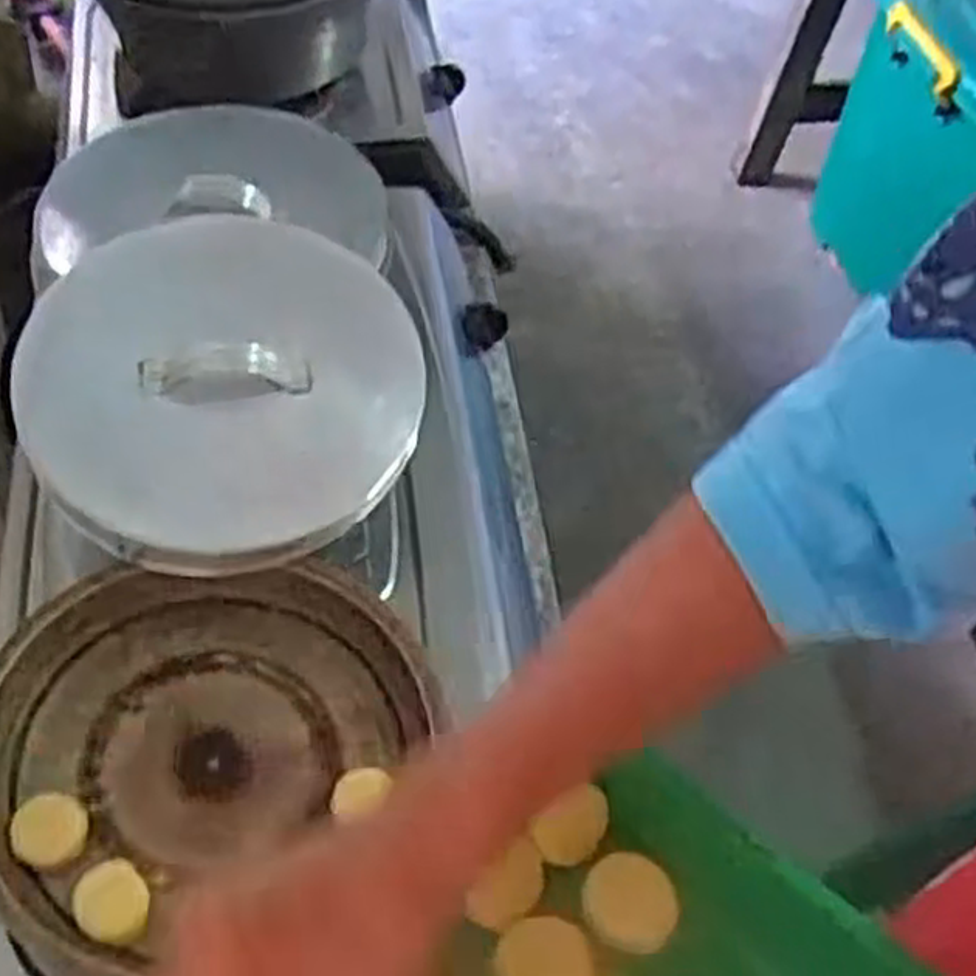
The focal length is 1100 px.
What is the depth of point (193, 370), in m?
0.676
